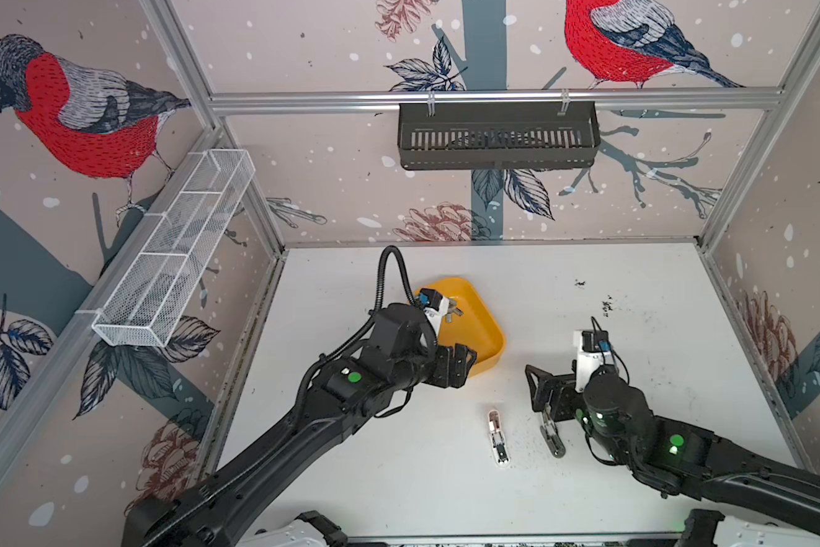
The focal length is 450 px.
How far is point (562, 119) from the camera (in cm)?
94.2
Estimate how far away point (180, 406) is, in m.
0.885
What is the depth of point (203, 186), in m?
0.901
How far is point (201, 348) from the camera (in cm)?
95.9
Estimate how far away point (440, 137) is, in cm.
95.2
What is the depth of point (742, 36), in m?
0.874
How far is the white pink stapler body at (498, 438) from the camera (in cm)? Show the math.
Opposite edges: (490, 411), (506, 465)
Actual size ≈ 10.3 cm
Size in the image = √((506 − 490)² + (465 − 411)²) = 56 px
Depth = focal length × actual size / size in the image = 450 × 10.3 / 56 = 82.8 cm
